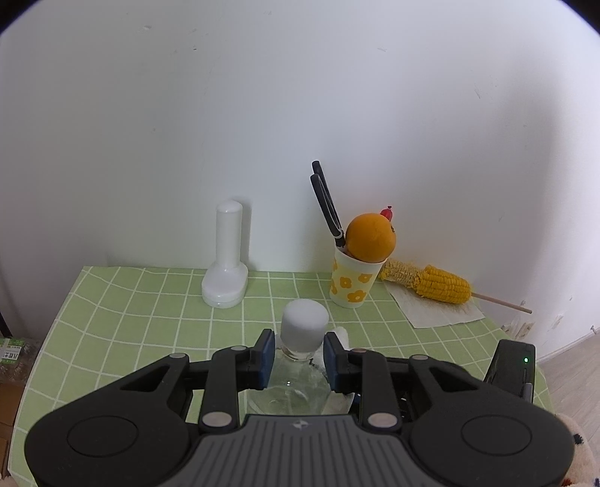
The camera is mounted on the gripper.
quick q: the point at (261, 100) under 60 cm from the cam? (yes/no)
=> Yes.
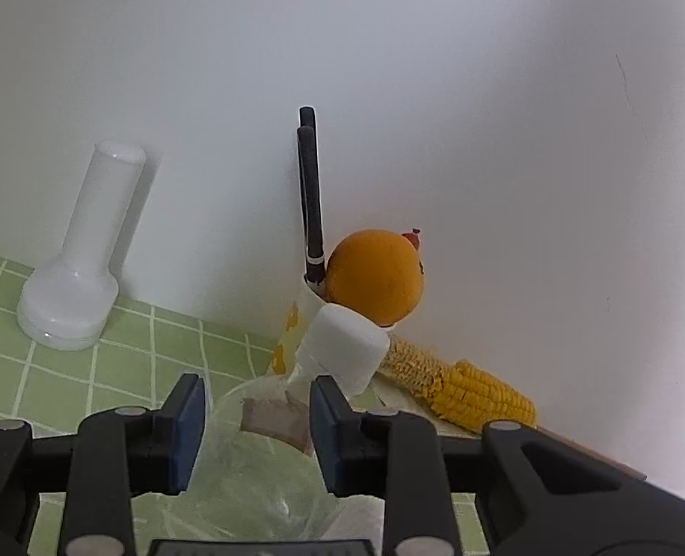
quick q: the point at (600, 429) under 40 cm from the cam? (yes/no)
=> No.
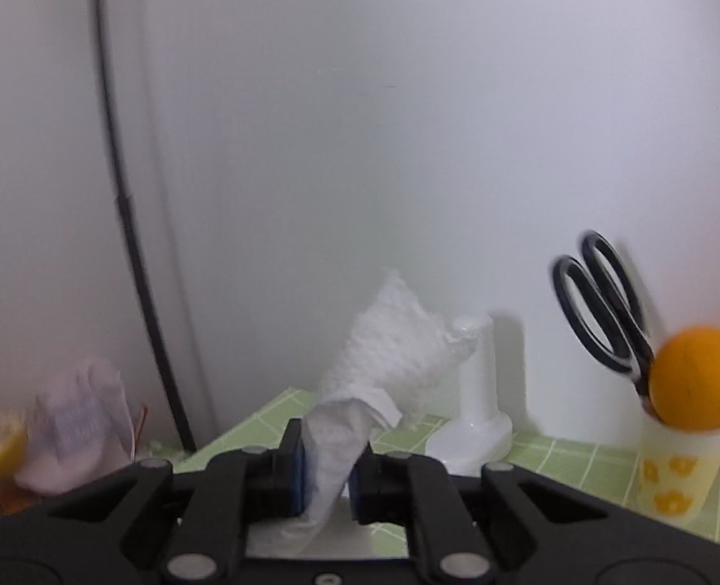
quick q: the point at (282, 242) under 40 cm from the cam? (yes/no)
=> No.
